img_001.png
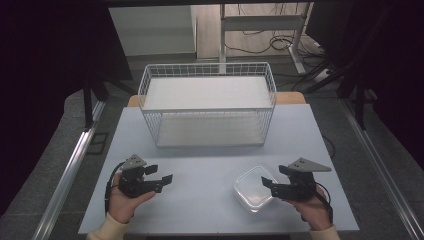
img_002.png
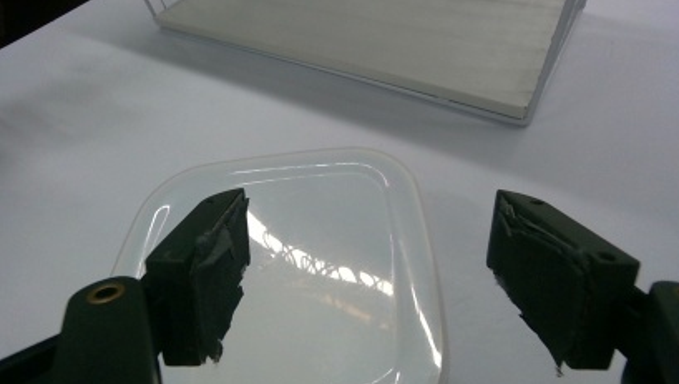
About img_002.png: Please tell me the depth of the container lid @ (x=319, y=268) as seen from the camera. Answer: 20.6 centimeters
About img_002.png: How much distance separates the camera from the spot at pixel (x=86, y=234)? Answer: 24.2 centimeters
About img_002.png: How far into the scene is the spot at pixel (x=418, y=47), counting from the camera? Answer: 29.4 centimeters
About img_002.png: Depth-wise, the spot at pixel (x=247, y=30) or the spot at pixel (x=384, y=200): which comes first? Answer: the spot at pixel (x=384, y=200)
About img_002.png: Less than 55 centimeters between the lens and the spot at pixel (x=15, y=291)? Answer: yes
